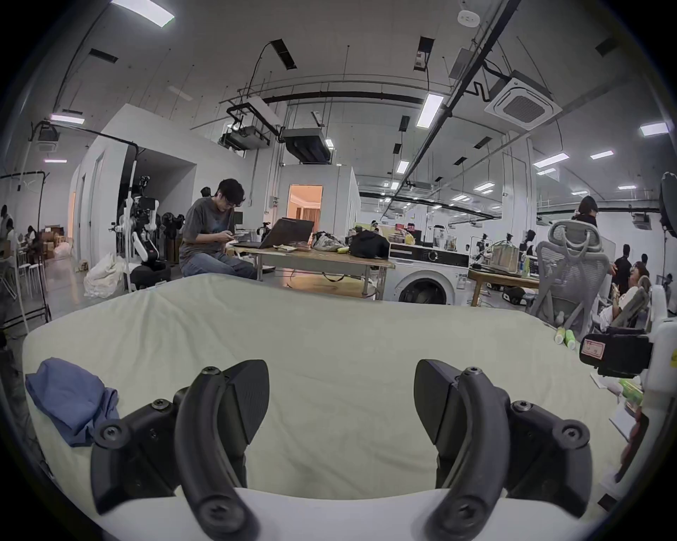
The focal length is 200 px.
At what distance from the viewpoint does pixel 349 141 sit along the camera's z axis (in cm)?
702.8

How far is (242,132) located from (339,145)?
424.6cm

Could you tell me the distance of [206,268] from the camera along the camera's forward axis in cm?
116.4

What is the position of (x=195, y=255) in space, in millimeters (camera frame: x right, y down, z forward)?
(-1043, -111, 1217)

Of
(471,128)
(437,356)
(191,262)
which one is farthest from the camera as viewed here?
(471,128)

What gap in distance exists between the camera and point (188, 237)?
4.060 ft

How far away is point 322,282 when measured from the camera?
5.517ft

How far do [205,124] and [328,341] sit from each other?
268.09 inches

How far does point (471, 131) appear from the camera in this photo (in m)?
4.82

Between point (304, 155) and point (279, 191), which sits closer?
point (304, 155)

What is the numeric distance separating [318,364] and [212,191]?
536.6 cm

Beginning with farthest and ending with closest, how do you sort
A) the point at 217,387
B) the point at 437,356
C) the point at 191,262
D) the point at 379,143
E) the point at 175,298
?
the point at 379,143
the point at 191,262
the point at 175,298
the point at 437,356
the point at 217,387

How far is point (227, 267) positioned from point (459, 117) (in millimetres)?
7265

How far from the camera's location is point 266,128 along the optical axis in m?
4.79

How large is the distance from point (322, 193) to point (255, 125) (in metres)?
2.98

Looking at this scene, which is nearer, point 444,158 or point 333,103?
point 333,103

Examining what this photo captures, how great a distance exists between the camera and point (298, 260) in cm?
126.7

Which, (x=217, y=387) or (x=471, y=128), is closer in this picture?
(x=217, y=387)

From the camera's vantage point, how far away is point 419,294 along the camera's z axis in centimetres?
131.5

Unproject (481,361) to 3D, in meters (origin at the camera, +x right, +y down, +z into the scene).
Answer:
(0.390, 0.248, 0.422)

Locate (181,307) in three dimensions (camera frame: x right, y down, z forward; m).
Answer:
(-0.526, 0.122, 0.533)

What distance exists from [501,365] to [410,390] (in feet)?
1.02

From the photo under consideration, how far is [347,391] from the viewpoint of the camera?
0.33 m
